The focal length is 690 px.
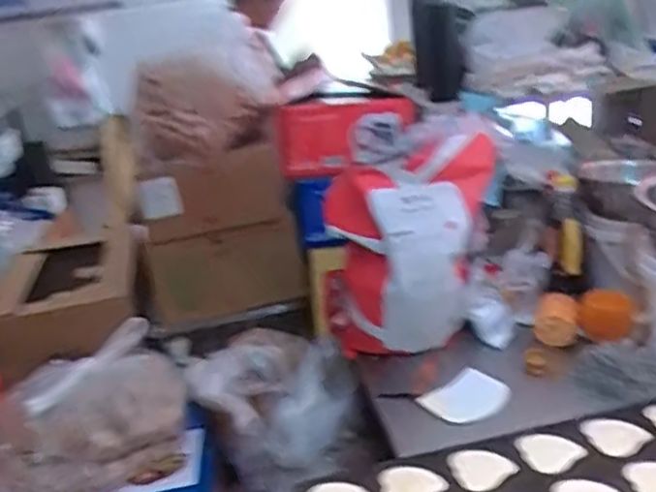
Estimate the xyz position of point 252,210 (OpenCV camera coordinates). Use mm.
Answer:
(-140, -66, 1283)

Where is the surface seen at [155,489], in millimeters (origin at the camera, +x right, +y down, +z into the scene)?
(-270, 382, 1085)

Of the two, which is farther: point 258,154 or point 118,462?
point 258,154

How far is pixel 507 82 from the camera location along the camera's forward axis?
1261 millimetres

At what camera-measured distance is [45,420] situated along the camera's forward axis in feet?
3.510

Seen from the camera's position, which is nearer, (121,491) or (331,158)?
(121,491)

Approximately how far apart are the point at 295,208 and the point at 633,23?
743 millimetres

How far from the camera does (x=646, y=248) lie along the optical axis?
110.6 centimetres

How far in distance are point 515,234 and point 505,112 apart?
82.4 cm

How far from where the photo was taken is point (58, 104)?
2.011 meters

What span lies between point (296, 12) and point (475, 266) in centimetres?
186.3

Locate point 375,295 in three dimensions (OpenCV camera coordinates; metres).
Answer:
(0.078, 0.082, 1.138)

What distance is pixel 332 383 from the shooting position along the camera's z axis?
48.26 inches

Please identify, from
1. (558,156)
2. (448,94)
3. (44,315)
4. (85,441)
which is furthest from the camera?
(558,156)

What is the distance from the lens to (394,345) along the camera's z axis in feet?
3.879

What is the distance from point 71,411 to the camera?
3.512 ft

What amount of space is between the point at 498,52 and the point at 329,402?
742mm

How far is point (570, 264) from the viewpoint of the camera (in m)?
1.204

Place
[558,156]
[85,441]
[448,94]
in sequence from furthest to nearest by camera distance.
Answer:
[558,156] → [448,94] → [85,441]

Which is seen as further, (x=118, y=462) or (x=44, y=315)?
(x=44, y=315)

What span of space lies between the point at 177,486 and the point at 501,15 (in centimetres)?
103.3

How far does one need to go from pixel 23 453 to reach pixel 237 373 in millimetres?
350

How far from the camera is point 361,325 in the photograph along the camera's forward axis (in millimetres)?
1184
